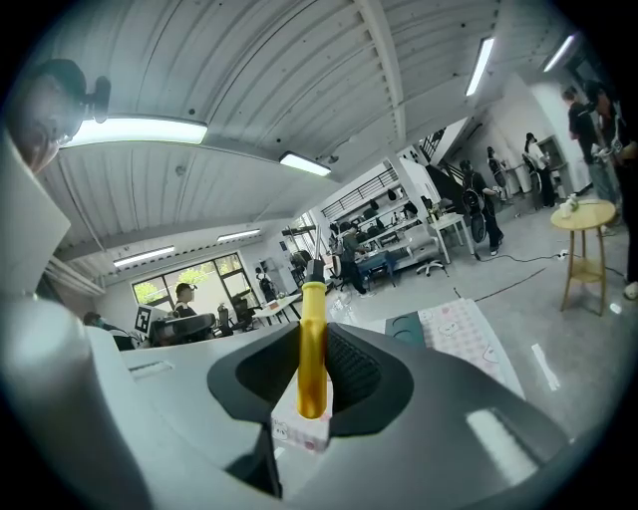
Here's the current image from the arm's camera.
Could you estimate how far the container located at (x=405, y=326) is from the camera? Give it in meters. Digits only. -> 0.523
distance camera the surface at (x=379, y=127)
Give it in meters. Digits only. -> 2.220
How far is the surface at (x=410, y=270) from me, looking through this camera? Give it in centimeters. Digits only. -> 293.4
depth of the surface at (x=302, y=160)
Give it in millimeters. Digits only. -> 1890
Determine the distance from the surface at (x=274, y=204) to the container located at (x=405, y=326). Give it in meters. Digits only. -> 3.834
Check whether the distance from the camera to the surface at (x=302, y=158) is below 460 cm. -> yes
